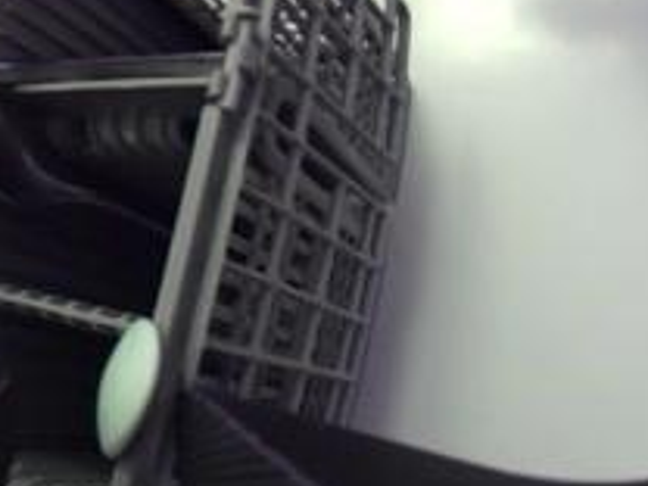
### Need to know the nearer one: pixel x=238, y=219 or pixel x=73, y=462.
pixel x=238, y=219

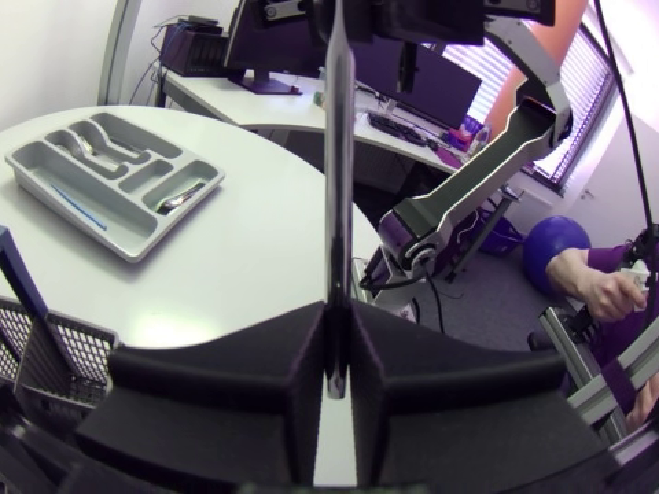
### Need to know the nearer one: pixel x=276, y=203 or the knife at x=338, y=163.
knife at x=338, y=163

